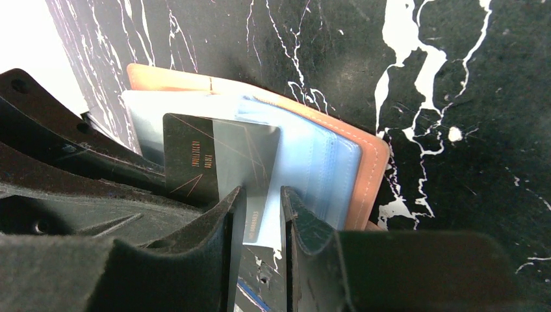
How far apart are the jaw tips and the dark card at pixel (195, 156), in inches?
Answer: 1.5in
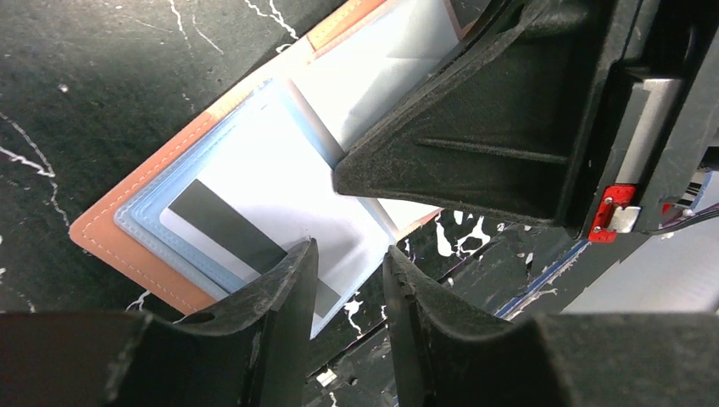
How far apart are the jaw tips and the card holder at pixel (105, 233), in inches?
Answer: 3.3in
